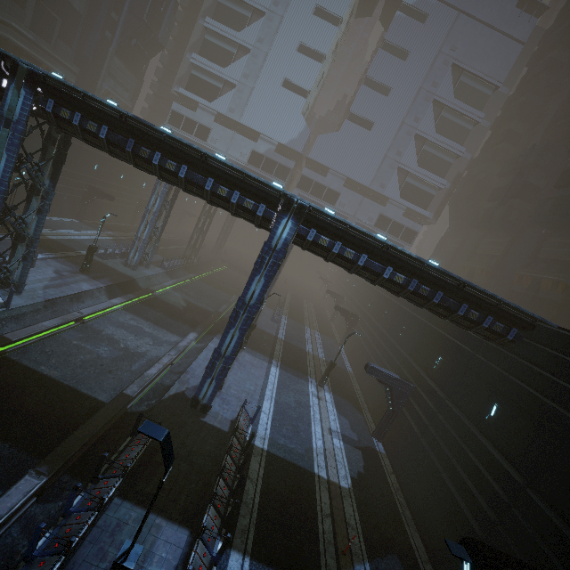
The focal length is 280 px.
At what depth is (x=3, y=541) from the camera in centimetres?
824

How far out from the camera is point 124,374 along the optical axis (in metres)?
16.8

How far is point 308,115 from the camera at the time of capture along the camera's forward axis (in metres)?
59.0

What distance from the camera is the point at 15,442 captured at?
10.9 metres

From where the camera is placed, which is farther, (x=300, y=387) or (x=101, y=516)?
(x=300, y=387)

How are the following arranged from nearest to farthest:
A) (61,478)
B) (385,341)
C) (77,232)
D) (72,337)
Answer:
1. (61,478)
2. (72,337)
3. (385,341)
4. (77,232)

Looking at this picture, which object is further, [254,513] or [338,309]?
[338,309]

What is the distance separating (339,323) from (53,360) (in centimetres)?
3795

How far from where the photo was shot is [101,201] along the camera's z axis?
40312mm

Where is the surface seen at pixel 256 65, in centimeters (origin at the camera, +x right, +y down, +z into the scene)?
(-481, -3762, 4884)

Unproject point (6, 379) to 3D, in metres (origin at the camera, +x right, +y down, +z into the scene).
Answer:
(-12.78, 4.36, 13.09)

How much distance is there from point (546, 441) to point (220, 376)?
1400cm

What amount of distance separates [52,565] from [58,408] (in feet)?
26.1

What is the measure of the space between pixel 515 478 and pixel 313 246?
493 inches

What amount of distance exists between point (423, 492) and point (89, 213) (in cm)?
4700

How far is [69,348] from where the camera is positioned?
16750 millimetres

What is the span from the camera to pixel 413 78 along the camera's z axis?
47875 millimetres

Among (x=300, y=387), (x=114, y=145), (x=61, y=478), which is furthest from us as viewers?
(x=300, y=387)

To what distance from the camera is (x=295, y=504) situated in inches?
497

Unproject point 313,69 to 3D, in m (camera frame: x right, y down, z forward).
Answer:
(4.78, -36.63, 48.53)

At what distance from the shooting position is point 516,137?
48.5 metres

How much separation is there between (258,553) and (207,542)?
2151 millimetres

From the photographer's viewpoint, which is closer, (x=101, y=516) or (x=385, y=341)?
(x=101, y=516)
